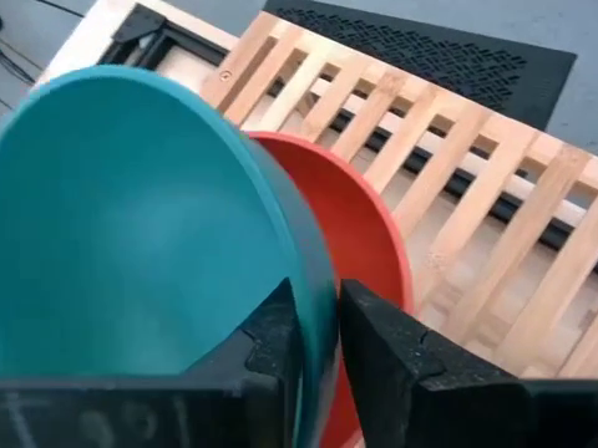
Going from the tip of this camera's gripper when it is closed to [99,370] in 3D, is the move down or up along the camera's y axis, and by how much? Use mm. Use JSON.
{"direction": "down", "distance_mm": 37}

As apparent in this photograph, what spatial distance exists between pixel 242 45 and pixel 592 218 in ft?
0.80

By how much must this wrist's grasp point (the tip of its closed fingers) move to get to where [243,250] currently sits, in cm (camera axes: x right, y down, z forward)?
(-2.5, -1.0, 2.8)

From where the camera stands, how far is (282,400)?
0.198ft

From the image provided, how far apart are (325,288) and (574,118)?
54.24 inches

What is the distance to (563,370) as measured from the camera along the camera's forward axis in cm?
19.4

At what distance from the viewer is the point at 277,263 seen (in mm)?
130

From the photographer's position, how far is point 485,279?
212 millimetres

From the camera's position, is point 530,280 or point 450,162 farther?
point 530,280

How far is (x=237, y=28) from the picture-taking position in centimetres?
151.2

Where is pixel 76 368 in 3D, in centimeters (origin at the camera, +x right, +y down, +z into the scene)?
(-8.5, 5.6, 15.0)

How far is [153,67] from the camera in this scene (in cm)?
52.0

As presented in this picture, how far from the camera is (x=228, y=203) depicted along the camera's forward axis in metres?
0.13

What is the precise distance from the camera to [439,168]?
231mm

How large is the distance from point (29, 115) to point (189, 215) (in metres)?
0.06

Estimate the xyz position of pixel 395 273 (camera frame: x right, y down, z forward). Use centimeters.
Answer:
(3.7, 1.9, 15.7)

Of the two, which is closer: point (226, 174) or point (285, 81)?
point (226, 174)

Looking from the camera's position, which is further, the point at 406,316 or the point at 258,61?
the point at 258,61

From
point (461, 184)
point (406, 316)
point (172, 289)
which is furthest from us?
point (461, 184)

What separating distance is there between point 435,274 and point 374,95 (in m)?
0.12

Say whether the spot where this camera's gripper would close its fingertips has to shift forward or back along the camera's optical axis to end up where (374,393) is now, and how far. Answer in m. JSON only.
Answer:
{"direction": "back", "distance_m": 0.032}

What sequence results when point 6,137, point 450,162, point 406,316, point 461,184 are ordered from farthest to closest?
point 461,184, point 450,162, point 6,137, point 406,316

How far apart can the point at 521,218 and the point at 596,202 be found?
0.115ft

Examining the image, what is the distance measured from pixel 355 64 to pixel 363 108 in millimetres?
34

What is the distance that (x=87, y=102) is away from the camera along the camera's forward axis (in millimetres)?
123

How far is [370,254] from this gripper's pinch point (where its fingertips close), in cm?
6.9

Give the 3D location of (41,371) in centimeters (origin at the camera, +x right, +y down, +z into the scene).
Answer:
(-9.6, 5.5, 14.6)
